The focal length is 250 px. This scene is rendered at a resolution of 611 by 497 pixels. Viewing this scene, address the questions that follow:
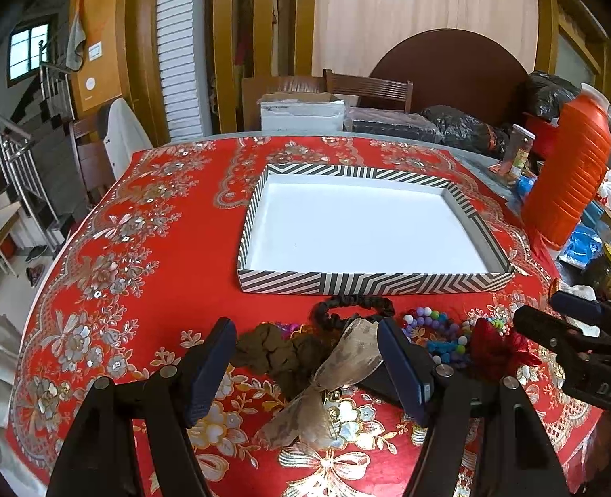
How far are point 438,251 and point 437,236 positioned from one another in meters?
0.033

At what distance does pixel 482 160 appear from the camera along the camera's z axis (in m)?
0.636

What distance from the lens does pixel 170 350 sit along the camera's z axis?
0.195 meters

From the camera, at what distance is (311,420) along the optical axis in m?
0.146

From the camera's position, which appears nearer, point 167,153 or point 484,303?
point 484,303

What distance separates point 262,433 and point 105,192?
1.350 meters

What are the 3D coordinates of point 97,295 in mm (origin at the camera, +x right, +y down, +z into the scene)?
(-264, 57, 230)

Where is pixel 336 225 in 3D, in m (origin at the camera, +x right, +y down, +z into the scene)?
(0.042, -0.031, 0.328)

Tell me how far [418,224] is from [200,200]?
0.340 metres

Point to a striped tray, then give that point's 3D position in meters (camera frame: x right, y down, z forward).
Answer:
(372, 284), at (0.065, 0.034, 0.232)

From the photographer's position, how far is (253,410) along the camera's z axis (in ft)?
0.539

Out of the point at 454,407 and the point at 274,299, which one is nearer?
the point at 454,407

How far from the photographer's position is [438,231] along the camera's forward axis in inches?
12.99

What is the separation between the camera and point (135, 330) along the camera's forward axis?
205 mm

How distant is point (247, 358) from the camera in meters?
0.166

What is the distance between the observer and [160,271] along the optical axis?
0.870 feet

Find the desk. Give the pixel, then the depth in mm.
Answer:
(106, 244), 297 mm

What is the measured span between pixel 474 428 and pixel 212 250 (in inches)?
13.66

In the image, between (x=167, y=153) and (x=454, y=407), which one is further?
(x=167, y=153)
